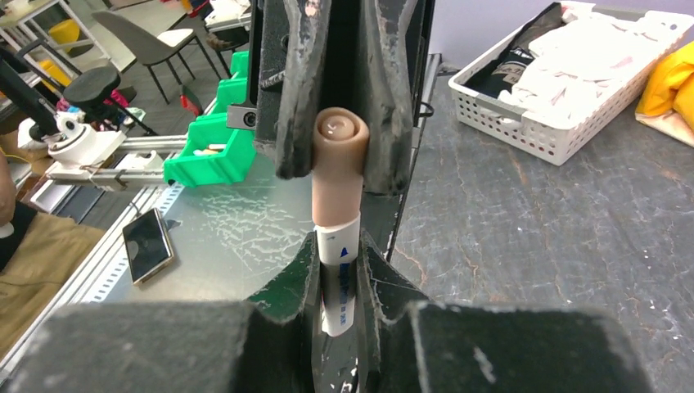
Of the pair pixel <236, 271> and pixel <563, 202>, the one farther out is pixel <236, 271>.
The z-distance from the camera to pixel <529, 146> is 52.3 centimeters.
When pixel <70, 146> and pixel <114, 85> are compared by camera distance, the farther is pixel <114, 85>.
Of pixel <88, 205> and pixel <105, 39>, the one farther from the camera is pixel <105, 39>.
